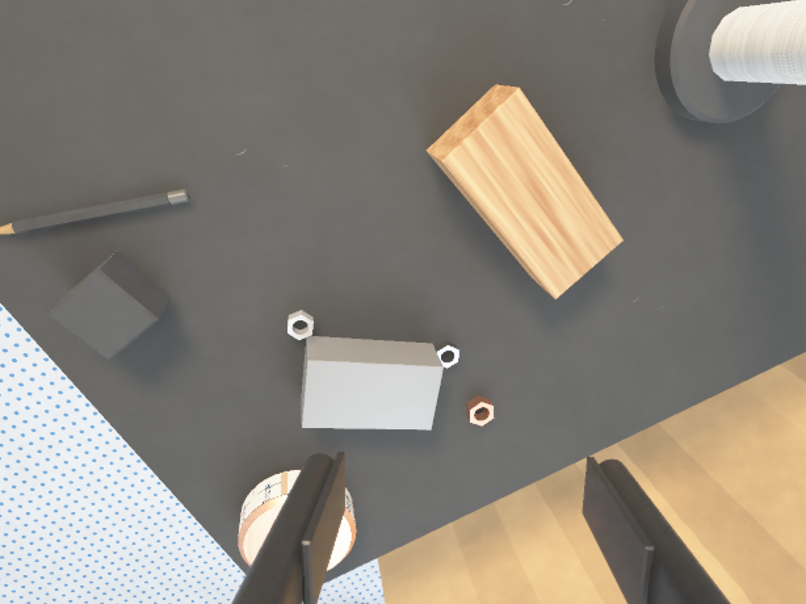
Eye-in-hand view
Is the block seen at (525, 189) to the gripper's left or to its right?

Right.

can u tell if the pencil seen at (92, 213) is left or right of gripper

Left.

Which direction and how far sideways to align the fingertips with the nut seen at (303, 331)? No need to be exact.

Left: 0.09 m.

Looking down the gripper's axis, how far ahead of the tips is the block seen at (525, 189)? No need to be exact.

Around 0.20 m.

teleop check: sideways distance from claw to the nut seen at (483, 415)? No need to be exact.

Right: 0.03 m.

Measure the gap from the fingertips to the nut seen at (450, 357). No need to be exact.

Around 0.27 m.

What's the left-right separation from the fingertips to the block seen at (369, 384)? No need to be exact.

Left: 0.05 m.

